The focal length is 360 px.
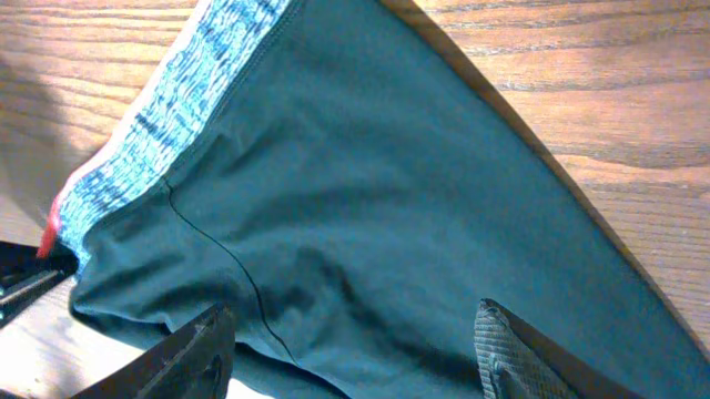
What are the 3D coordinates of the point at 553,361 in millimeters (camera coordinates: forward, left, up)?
(62, -35, -29)

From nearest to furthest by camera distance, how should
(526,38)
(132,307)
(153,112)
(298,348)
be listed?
(526,38)
(153,112)
(298,348)
(132,307)

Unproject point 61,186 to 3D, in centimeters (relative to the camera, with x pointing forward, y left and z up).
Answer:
(29.5, 24.0, 0.9)

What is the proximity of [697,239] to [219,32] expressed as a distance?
10.37 inches

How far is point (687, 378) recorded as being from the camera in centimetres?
19.5

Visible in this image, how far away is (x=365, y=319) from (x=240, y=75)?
176mm

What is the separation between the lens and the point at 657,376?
20.1cm

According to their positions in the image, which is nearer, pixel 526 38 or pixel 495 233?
pixel 526 38

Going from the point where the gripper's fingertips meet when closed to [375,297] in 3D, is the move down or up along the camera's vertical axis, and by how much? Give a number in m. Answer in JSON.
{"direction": "down", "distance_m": 0.032}

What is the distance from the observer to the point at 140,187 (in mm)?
260

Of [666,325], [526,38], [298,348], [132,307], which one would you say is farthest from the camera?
[132,307]

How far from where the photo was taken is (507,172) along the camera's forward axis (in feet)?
0.598

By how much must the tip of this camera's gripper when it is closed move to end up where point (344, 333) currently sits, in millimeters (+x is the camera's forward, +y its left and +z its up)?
(161, 5, -61)

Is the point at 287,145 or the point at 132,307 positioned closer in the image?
the point at 287,145

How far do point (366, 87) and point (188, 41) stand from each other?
0.359 feet

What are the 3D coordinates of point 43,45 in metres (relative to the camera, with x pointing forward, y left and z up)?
(0.242, 0.209, 0.103)

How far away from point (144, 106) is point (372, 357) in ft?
0.752

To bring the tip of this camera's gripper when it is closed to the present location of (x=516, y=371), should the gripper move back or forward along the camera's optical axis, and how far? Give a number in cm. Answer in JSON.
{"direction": "back", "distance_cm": 2.1}

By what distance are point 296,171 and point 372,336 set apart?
0.415ft

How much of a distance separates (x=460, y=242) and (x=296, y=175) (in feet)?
0.345

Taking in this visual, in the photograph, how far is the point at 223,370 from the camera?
0.286 feet

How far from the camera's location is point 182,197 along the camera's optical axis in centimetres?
25.6

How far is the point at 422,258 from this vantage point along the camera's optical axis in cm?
21.8

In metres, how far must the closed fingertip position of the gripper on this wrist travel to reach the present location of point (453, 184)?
0.121

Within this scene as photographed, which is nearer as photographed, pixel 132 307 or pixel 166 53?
pixel 166 53

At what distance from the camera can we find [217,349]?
0.275 ft

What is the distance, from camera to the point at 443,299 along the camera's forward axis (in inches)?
8.86
